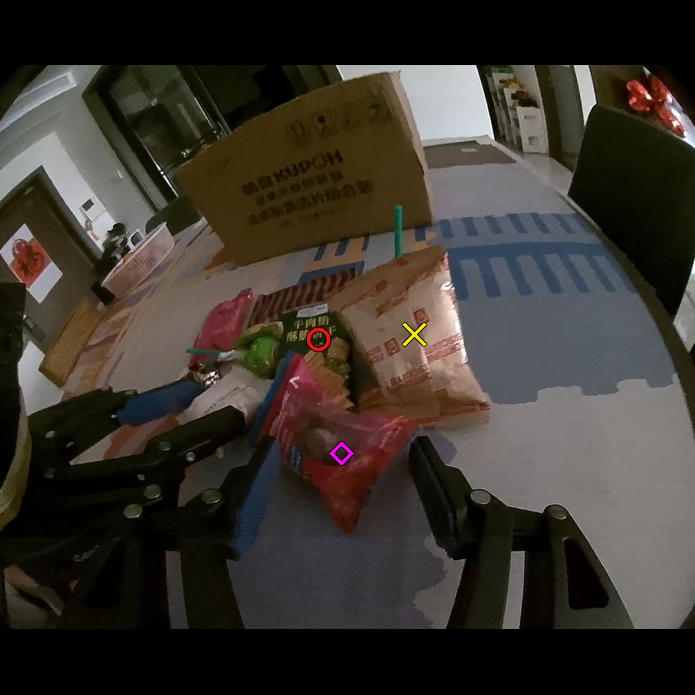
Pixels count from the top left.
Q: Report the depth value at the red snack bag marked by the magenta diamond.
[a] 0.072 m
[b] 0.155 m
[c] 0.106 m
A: c
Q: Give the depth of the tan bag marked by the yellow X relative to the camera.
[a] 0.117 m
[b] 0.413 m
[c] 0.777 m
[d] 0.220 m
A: a
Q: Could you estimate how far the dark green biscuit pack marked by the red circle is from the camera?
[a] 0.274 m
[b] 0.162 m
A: b
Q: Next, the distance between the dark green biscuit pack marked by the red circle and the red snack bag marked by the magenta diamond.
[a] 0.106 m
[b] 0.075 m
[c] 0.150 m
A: b
